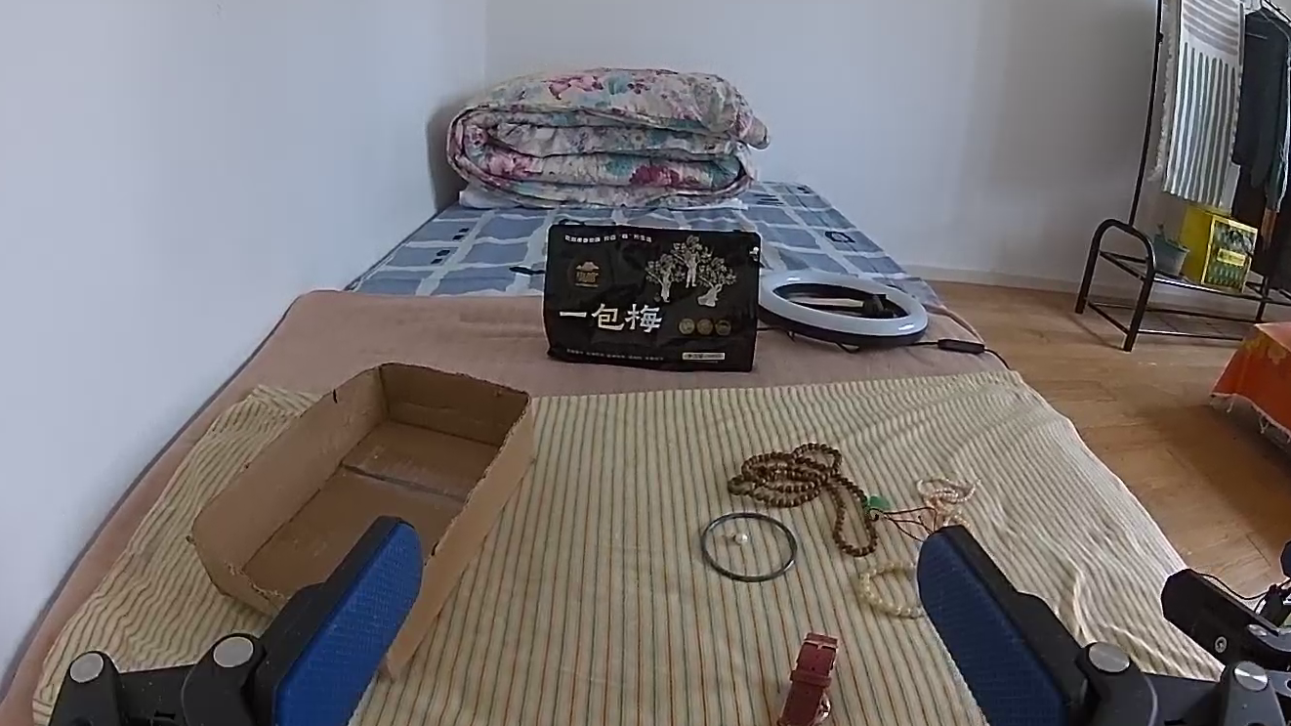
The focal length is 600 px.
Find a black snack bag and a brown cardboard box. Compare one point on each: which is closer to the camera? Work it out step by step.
Black snack bag: pixel (626, 296), depth ≈ 66.4 cm
Brown cardboard box: pixel (431, 449), depth ≈ 49.6 cm
Depths: 49.6 < 66.4
Answer: brown cardboard box
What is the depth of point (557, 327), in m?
0.668
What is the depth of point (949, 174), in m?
1.877
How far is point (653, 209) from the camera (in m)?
1.399
